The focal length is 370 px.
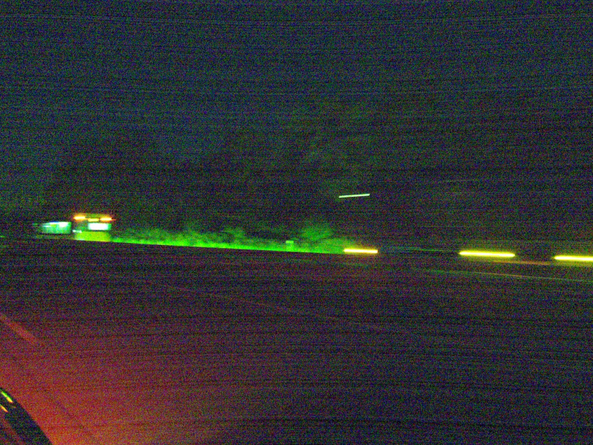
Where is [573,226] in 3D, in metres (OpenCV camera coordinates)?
(8.37, 0.11, 11.03)

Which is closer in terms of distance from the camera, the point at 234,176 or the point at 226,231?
the point at 226,231

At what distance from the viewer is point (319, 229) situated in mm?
34950

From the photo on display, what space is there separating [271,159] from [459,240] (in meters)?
46.4

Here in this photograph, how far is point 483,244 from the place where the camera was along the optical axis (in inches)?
501

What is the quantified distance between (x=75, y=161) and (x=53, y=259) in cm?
5555

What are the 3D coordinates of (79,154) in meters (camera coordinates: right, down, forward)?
(-40.46, -12.37, 69.45)

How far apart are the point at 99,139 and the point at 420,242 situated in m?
82.6

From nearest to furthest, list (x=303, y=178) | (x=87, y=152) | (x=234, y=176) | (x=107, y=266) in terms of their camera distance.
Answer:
(x=107, y=266), (x=303, y=178), (x=234, y=176), (x=87, y=152)

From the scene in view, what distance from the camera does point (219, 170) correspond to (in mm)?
59452

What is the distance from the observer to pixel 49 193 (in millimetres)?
75591

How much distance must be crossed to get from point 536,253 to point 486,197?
233 cm

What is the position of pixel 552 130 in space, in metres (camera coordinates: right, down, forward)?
(21.17, -7.38, 30.17)

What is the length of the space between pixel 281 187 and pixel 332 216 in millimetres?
8569

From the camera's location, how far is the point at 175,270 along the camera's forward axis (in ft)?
39.1

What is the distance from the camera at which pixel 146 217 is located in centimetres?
5899

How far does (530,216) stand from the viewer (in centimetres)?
1180

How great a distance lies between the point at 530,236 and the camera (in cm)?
1177

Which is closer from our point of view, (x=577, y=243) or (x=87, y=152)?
(x=577, y=243)

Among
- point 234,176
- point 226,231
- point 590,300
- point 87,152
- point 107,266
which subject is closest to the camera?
point 590,300

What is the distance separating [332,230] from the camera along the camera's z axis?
34741mm

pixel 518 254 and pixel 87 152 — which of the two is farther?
pixel 87 152

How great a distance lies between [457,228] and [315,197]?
33.6 meters
